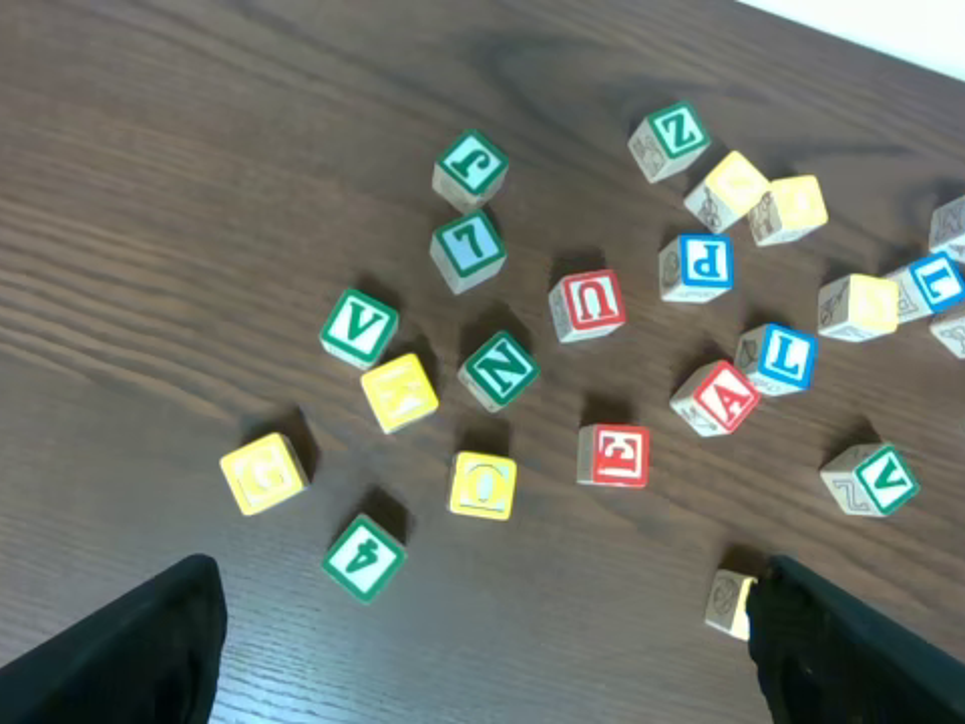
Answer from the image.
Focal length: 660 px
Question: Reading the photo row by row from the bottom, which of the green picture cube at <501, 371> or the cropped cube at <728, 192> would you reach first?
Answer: the green picture cube

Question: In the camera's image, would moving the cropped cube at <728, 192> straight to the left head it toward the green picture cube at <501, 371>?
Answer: yes

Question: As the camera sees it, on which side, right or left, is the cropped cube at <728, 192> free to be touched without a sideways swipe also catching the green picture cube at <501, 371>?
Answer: right

